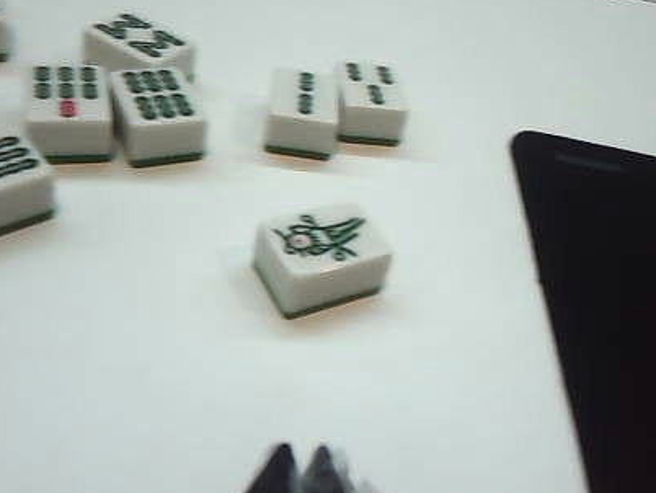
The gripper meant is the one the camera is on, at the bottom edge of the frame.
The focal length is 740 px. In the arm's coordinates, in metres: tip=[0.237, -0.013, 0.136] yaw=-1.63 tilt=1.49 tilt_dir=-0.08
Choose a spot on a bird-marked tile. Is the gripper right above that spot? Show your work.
Bird-marked tile: pixel (320, 257)
Going straight down, the gripper lands: below the picture
Error right in the picture ~ 0.004 m
Error up in the picture ~ 0.149 m
Picture right, in the arm's axes = (cos(yaw), sin(yaw)) = (cos(-1.63), sin(-1.63)) = (-0.059, -0.998)
Picture up, in the arm's axes = (-sin(yaw), cos(yaw)) = (0.998, -0.059)
Move = error right * picture right + error up * picture up = 0.004 * (-0.059, -0.998) + 0.149 * (0.998, -0.059) = (0.148, -0.013) m
Goal = tip + move = (0.237, -0.013) + (0.148, -0.013) = (0.385, -0.026) m
Distance to move = sqrt(0.148**2 + (-0.013)**2) = 0.149 m
Lined up (within 0.02 m)? 0.149 >= 0.02, so no
